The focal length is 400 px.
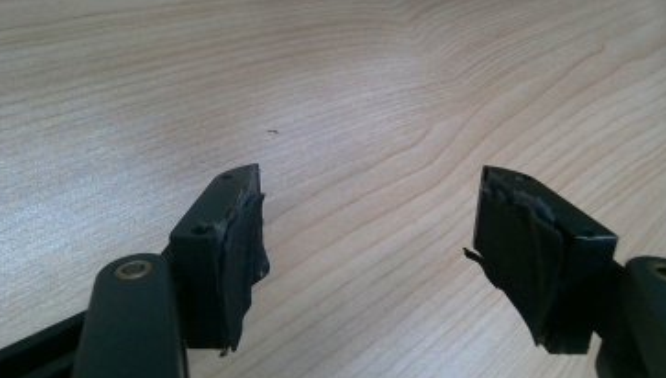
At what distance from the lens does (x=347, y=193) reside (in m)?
0.15

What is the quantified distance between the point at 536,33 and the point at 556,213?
0.18m

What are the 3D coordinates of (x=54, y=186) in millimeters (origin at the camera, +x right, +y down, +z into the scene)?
(-77, -1, 109)

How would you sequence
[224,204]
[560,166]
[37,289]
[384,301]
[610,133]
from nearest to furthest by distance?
[224,204] < [37,289] < [384,301] < [560,166] < [610,133]

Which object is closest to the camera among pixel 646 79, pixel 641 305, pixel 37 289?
pixel 641 305

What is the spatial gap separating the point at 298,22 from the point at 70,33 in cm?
7.7

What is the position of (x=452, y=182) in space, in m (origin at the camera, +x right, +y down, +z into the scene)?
(0.050, -0.003, 0.168)

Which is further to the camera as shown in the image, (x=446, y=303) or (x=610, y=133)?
(x=610, y=133)

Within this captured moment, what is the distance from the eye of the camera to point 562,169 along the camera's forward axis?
19.9 centimetres

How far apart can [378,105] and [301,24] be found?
1.72 inches

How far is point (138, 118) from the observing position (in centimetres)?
12.3

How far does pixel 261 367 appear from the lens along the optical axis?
120 millimetres

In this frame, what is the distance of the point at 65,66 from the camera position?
11.8 centimetres

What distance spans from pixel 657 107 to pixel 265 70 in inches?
10.00

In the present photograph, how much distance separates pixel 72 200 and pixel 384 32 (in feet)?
0.44

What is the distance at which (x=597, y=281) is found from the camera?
0.226 ft

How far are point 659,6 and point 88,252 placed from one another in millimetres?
378

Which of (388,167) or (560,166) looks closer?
(388,167)

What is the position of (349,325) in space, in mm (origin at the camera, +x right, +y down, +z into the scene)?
(6, 46, 135)

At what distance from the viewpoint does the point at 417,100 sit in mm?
171

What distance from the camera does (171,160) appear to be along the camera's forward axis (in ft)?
0.41

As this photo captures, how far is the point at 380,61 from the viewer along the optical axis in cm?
16.7

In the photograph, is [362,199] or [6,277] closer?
[6,277]
